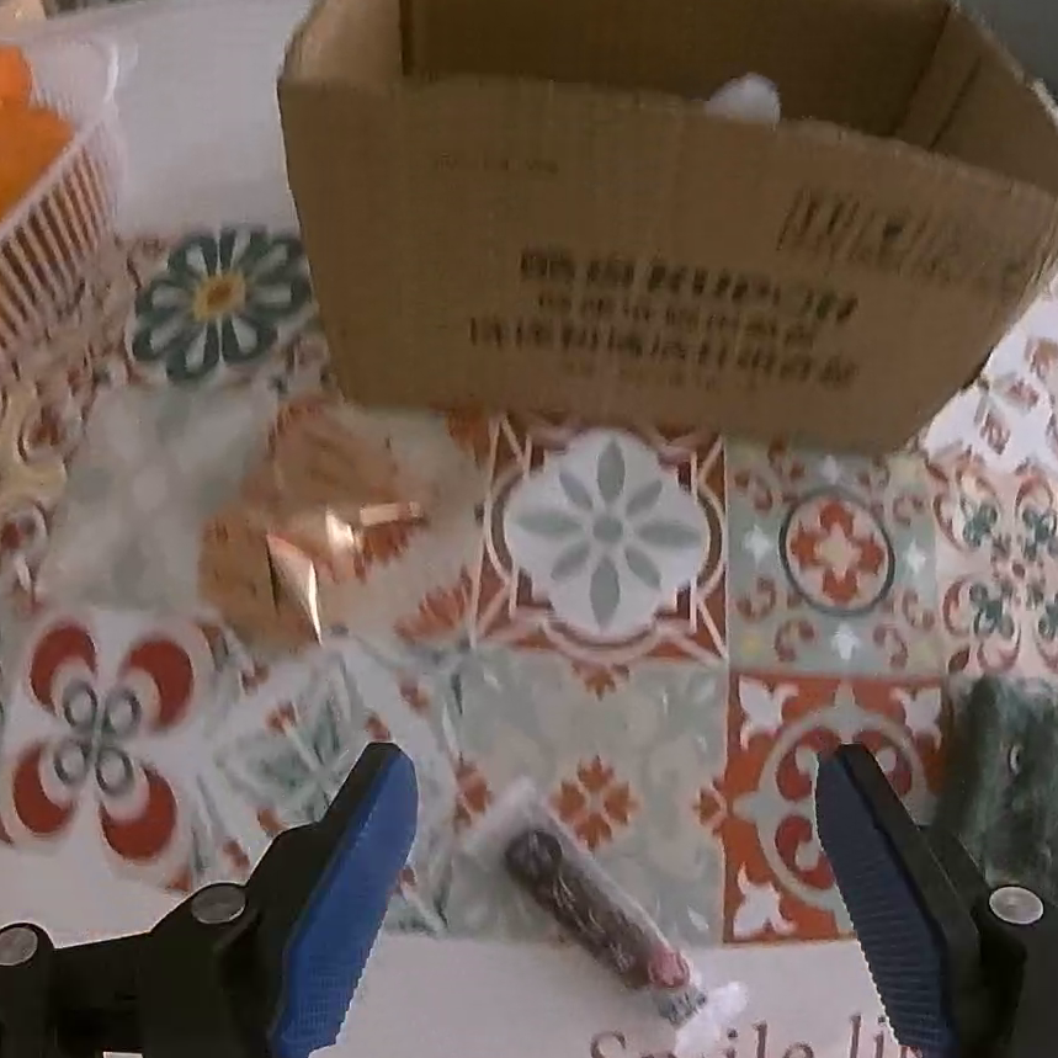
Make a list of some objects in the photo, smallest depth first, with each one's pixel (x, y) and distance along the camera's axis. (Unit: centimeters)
1. wrapped dark snack bar: [535, 846]; 22.4 cm
2. orange plastic package: [270, 562]; 22.7 cm

